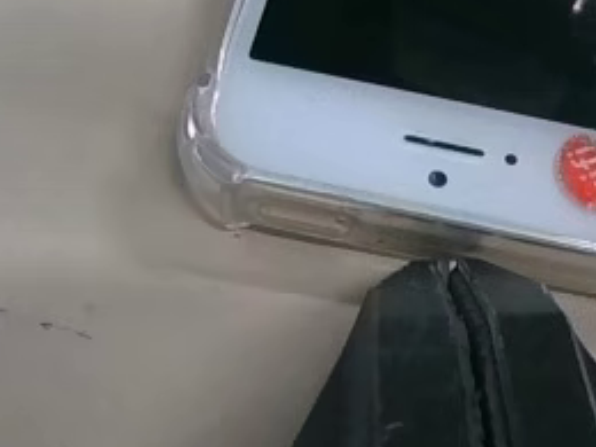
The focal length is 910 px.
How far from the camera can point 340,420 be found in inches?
2.70

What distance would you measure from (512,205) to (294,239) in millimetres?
26

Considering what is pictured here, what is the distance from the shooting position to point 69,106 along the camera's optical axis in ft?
0.377

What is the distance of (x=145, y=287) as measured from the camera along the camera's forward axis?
0.105 meters

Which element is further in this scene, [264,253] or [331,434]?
[264,253]

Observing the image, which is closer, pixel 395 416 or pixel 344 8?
pixel 395 416

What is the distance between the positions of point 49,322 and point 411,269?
4.1cm

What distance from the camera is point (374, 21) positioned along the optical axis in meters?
0.110

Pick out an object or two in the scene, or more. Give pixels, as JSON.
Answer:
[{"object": "clear plastic phone case", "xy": [223, 173]}]

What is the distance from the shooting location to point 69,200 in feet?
0.359

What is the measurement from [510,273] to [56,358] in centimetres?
5.0

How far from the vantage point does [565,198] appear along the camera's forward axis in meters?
0.100

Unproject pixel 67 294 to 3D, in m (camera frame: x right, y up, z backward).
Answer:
(-0.026, -0.008, -0.104)

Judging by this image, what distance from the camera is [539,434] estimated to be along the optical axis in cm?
6.4

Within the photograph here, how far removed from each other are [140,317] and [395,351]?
0.129 ft

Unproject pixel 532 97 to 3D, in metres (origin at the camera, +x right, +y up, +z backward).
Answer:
(0.028, 0.015, -0.106)

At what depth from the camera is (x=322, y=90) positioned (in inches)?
4.14
